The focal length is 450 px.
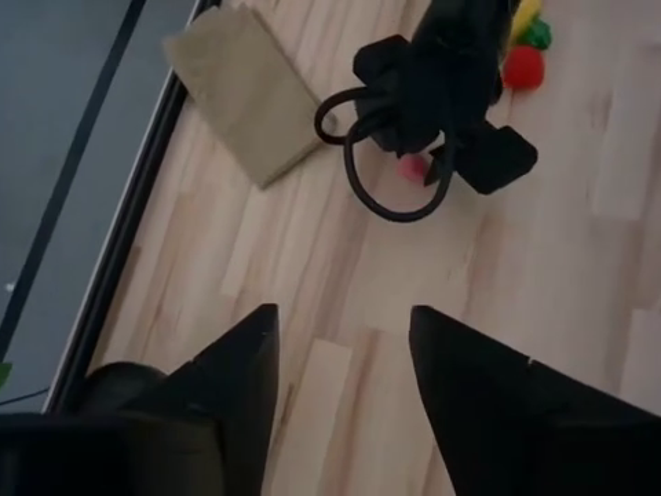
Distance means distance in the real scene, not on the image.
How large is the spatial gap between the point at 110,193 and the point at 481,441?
177.4 cm

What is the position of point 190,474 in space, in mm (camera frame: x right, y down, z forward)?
(-15, 24, 46)

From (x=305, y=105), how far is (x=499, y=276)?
0.282m

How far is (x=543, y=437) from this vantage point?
5.8 centimetres

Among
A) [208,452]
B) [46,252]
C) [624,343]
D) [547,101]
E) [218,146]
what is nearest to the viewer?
[208,452]

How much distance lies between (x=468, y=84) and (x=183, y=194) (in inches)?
14.41

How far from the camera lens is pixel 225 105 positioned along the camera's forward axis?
0.545 metres

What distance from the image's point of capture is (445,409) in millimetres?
87

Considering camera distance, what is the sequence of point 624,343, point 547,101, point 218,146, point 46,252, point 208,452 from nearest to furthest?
point 208,452 → point 624,343 → point 547,101 → point 218,146 → point 46,252

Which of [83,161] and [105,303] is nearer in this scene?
[105,303]

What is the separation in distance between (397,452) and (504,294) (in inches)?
7.08

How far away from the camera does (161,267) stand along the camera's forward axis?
512mm

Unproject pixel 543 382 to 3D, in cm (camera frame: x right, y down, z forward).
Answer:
(3.2, 2.0, 6.8)

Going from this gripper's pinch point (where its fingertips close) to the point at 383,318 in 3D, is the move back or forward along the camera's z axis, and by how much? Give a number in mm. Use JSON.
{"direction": "forward", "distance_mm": 338}

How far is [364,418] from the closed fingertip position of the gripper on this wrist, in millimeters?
350

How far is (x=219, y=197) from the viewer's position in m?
0.520

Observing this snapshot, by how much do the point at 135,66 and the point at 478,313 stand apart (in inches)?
70.78

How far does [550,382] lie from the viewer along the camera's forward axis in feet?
0.225

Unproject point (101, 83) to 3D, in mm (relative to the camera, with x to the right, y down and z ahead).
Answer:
(-938, -673, 1764)

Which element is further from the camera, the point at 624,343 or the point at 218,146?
the point at 218,146

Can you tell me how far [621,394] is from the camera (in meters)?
0.394

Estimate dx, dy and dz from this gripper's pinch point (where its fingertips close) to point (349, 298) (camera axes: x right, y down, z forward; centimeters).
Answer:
(1.5, 3.1, 35.1)

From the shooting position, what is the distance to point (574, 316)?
0.416 meters

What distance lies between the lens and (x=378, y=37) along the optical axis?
0.541 meters

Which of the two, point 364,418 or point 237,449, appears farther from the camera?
point 364,418

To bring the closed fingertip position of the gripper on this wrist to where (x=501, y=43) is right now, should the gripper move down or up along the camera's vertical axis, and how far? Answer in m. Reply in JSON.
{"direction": "up", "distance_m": 0.144}
